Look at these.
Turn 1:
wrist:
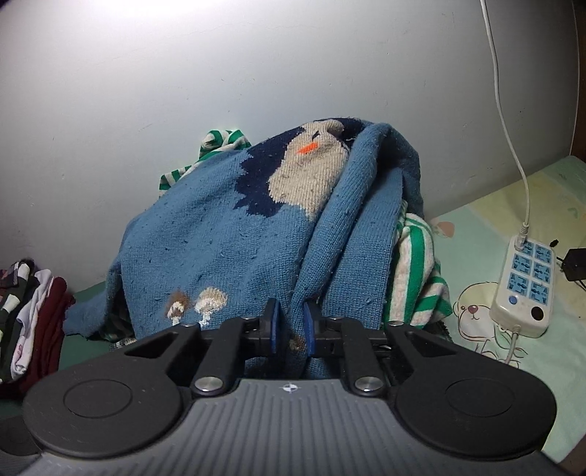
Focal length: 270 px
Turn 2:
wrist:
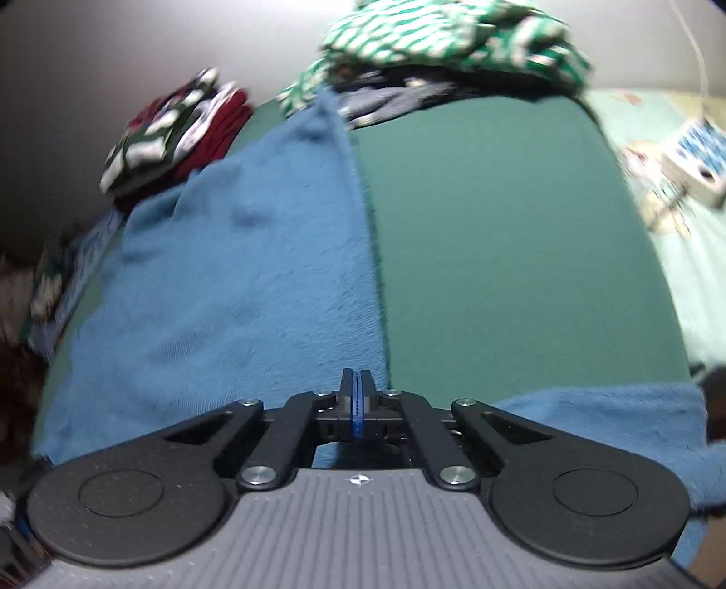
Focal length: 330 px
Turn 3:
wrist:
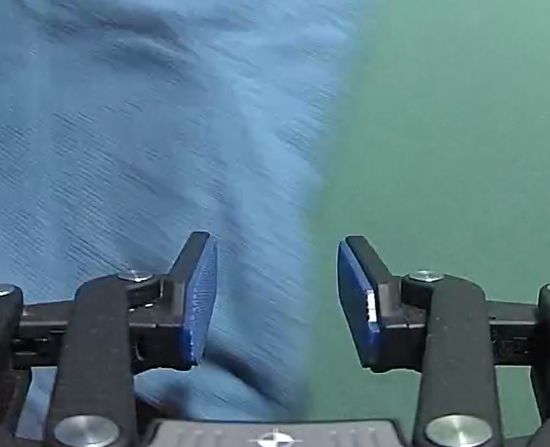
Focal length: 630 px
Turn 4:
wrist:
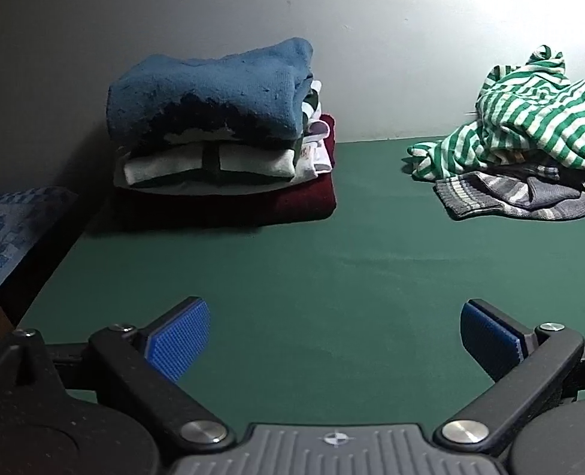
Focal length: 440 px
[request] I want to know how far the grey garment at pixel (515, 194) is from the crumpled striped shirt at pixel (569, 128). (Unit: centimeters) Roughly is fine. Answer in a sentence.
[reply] The estimated distance from the crumpled striped shirt at pixel (569, 128) to the grey garment at pixel (515, 194) is 11 cm.
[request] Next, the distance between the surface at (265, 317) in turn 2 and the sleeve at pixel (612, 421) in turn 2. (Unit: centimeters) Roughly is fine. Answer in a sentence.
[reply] The distance separating the surface at (265, 317) in turn 2 and the sleeve at pixel (612, 421) in turn 2 is roughly 21 cm.
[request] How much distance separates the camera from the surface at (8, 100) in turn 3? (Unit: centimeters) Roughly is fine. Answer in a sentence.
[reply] The estimated depth of the surface at (8, 100) in turn 3 from the camera is 25 cm.
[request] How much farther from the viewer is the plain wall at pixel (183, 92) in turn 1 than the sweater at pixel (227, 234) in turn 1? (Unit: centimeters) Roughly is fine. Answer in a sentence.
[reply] The depth of the plain wall at pixel (183, 92) in turn 1 minus the depth of the sweater at pixel (227, 234) in turn 1 comes out to 7 cm.
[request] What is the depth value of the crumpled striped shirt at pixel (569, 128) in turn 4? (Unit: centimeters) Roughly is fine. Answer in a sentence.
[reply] From where the picture was taken, the crumpled striped shirt at pixel (569, 128) in turn 4 is about 45 cm away.
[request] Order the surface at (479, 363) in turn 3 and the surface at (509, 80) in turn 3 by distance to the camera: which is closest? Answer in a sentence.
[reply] When the surface at (479, 363) in turn 3 and the surface at (509, 80) in turn 3 are compared by distance to the camera, the closer is the surface at (479, 363) in turn 3.
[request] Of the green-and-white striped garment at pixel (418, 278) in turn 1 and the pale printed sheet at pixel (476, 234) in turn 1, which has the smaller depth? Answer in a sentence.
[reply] From the camera's viewpoint, the closer of the green-and-white striped garment at pixel (418, 278) in turn 1 and the pale printed sheet at pixel (476, 234) in turn 1 is the green-and-white striped garment.
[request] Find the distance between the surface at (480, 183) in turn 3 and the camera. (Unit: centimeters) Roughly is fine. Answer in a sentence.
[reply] The depth of the surface at (480, 183) in turn 3 is 21 cm.
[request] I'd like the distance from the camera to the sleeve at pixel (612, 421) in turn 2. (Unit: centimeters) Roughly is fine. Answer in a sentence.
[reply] From the lens, the sleeve at pixel (612, 421) in turn 2 is about 10 cm away.
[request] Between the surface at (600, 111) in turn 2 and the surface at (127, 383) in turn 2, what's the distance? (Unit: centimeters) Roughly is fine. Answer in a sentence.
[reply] The straight-line distance between the surface at (600, 111) in turn 2 and the surface at (127, 383) in turn 2 is 71 cm.
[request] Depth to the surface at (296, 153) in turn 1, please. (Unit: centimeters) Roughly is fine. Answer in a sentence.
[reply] Relative to the camera, the surface at (296, 153) in turn 1 sits at a depth of 22 cm.
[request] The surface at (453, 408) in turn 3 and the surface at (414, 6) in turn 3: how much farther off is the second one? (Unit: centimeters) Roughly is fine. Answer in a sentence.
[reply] From the camera, the surface at (414, 6) in turn 3 is more distant than the surface at (453, 408) in turn 3 by 18 cm.
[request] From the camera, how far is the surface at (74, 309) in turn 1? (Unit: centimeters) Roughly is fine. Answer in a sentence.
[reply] The camera depth at the surface at (74, 309) in turn 1 is 32 cm.
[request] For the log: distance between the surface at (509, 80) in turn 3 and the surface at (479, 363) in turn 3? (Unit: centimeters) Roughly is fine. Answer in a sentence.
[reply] The straight-line distance between the surface at (509, 80) in turn 3 and the surface at (479, 363) in turn 3 is 18 cm.
